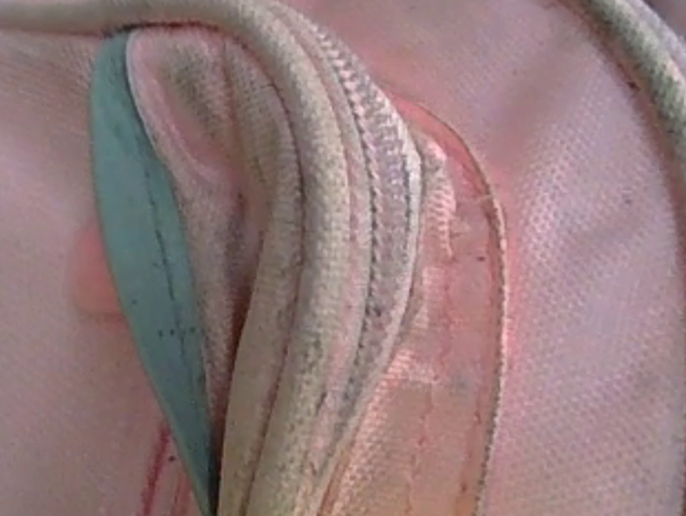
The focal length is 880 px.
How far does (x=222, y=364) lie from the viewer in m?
0.09

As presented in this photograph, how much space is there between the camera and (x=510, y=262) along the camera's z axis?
0.400 feet

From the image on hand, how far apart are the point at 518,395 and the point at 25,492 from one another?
0.09 metres

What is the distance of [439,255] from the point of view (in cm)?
11.9

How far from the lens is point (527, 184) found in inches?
5.04

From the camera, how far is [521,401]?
0.11 m

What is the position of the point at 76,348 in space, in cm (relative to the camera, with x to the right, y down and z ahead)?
(-4.6, 1.6, 14.7)

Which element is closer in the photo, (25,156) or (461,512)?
(461,512)

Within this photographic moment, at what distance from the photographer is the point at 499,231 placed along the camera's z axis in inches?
4.88

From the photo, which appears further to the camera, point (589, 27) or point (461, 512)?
point (589, 27)

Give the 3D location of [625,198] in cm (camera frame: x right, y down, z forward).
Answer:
(3.8, -0.8, 12.7)

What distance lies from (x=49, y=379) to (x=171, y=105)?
0.07 metres

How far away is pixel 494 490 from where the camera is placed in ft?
0.35

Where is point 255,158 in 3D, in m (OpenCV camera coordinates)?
(-0.010, -0.011, 0.096)

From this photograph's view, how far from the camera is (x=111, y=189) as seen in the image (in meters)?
0.11

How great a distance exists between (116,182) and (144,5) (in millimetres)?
26

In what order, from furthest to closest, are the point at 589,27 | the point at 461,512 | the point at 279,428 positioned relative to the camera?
the point at 589,27
the point at 461,512
the point at 279,428

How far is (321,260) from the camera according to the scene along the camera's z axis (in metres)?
0.08

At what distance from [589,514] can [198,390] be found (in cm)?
4.9

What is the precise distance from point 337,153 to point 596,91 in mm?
58

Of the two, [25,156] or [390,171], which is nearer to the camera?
[390,171]

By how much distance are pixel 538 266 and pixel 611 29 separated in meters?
0.04

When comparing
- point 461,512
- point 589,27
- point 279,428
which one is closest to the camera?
point 279,428
